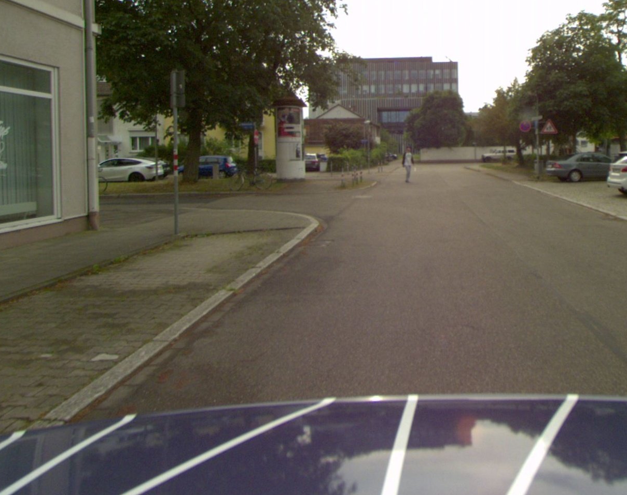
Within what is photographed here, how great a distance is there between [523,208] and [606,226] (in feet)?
10.6

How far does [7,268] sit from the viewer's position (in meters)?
7.98

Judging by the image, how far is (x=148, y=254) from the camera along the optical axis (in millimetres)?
8485

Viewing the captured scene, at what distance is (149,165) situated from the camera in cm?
2965

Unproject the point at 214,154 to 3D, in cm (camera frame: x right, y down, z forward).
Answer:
(-799, -809, 4239)

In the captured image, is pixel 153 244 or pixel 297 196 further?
pixel 297 196

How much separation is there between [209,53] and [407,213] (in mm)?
12785

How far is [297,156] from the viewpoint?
2318 centimetres

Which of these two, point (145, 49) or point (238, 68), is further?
point (238, 68)

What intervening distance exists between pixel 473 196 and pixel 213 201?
9.04 meters

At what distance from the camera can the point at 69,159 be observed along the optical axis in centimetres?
952

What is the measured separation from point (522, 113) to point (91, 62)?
21.3m

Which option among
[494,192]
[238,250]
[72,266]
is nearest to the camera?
[72,266]

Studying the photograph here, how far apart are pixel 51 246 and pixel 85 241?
0.60 meters

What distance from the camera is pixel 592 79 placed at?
67.7ft

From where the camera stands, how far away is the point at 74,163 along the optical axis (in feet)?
31.6

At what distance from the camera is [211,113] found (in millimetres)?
20007

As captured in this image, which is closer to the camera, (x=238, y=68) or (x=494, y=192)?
(x=494, y=192)

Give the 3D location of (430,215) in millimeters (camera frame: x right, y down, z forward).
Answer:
(3052, -792, 11854)

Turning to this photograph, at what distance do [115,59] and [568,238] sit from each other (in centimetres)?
1522

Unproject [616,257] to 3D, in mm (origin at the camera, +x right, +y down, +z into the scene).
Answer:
(4695, 232, 6675)

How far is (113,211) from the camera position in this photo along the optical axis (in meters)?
15.9

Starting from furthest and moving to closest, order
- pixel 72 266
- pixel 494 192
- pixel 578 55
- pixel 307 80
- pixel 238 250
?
1. pixel 307 80
2. pixel 578 55
3. pixel 494 192
4. pixel 238 250
5. pixel 72 266
